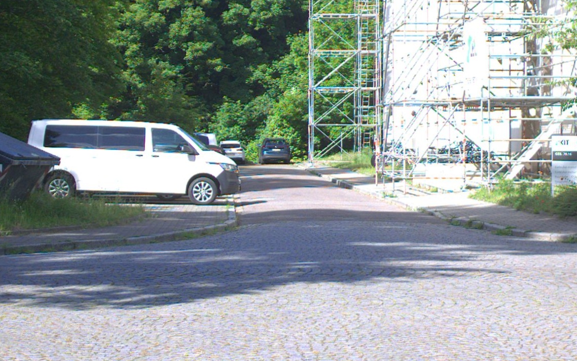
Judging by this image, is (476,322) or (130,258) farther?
(130,258)

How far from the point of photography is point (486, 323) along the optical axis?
1458 cm

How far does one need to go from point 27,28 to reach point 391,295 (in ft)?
149

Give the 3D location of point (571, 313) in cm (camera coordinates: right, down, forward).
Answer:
(255, 119, 1570)

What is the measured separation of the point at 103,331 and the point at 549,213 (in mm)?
21274

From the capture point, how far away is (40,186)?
29.1 metres

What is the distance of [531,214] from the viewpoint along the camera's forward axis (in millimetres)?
35147

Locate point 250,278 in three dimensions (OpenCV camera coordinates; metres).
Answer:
(-0.41, 1.04, 18.63)

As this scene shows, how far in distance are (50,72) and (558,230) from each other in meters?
28.8

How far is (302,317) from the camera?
15.0m

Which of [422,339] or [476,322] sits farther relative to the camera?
[476,322]

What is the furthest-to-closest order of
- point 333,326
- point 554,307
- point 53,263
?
point 53,263 → point 554,307 → point 333,326

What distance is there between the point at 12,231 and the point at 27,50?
3158cm

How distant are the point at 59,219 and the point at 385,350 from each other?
16968 millimetres

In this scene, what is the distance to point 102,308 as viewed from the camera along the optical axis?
15.7 metres

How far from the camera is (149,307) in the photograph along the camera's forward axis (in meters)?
15.8

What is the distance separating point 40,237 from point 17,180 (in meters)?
1.22

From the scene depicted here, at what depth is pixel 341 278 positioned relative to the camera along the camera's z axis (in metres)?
18.7

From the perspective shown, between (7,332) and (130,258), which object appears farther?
(130,258)

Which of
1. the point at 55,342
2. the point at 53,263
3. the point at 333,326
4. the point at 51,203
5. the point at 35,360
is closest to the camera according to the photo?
the point at 35,360

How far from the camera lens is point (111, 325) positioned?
563 inches

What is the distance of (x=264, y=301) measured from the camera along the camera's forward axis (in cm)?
1640

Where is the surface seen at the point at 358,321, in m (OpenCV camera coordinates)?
(0.59, 1.18, 14.79)
